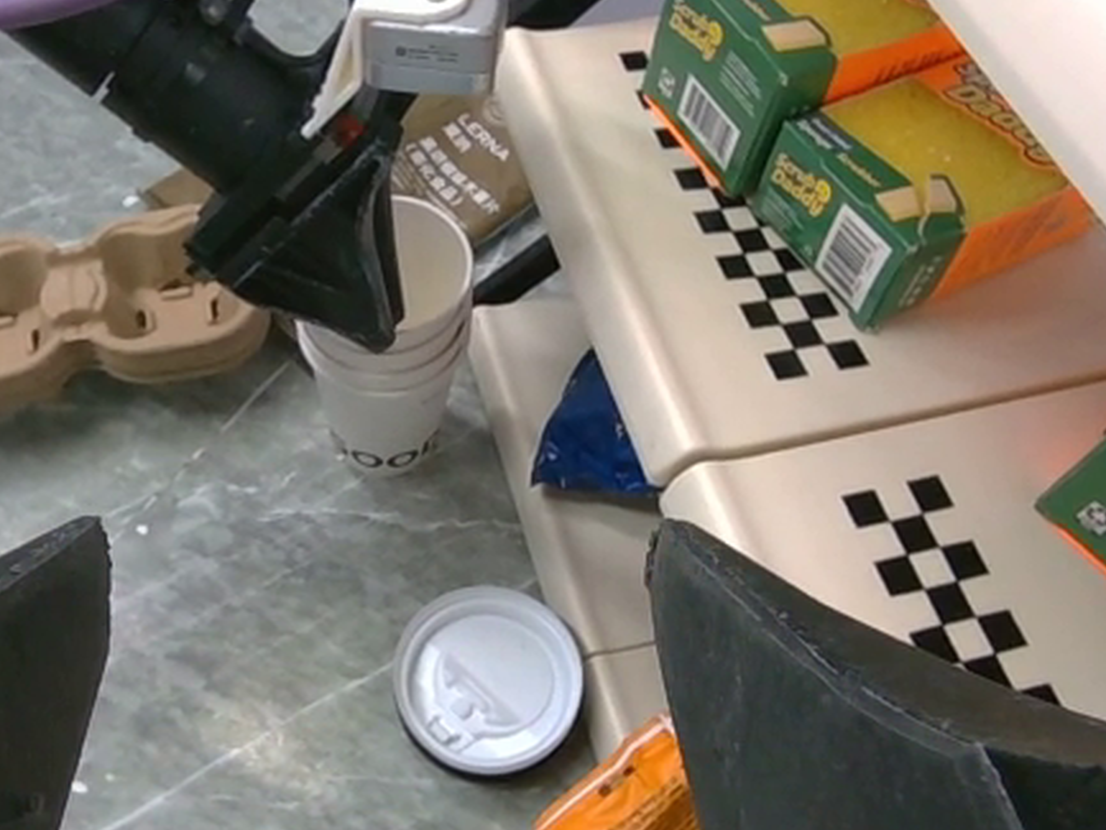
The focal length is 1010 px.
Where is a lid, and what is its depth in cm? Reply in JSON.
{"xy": [486, 670], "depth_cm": 50.4}
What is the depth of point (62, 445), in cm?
60.1
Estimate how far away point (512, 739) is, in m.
0.486
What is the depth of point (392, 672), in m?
0.533
